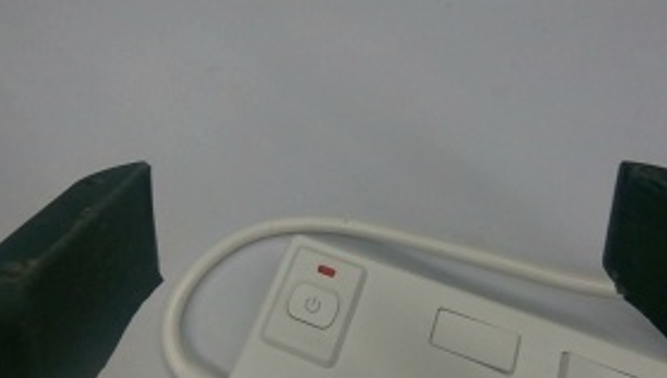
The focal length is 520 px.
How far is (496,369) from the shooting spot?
18.1 centimetres

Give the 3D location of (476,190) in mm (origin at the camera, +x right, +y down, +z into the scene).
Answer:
(66, 0, 240)

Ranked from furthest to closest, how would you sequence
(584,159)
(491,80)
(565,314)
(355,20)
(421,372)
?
(355,20) → (491,80) → (584,159) → (565,314) → (421,372)

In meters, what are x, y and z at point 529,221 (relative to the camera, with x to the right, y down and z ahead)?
(0.087, 0.014, 0.232)

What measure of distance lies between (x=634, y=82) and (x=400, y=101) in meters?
0.121

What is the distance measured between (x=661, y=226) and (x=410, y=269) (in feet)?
0.482

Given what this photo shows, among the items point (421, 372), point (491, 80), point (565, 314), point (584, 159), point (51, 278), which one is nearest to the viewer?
point (51, 278)

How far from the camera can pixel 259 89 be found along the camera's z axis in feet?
0.887

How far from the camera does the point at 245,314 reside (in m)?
0.217

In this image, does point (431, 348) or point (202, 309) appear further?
point (202, 309)

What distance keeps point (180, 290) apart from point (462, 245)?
0.380 ft

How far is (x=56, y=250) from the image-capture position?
0.066 meters

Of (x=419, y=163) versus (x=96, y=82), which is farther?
(x=96, y=82)

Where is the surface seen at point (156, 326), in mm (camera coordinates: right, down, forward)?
(-73, 56, 218)

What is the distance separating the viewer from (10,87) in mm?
278

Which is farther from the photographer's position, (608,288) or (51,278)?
(608,288)

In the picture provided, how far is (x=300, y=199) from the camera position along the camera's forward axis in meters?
0.241

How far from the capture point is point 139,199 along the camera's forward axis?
8.6 cm

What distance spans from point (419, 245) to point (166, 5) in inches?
8.16

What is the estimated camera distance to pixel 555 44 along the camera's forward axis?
27.6cm

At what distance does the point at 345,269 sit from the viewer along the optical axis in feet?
0.652

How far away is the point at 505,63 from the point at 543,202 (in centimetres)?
8.1

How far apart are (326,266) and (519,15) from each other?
18.8 cm
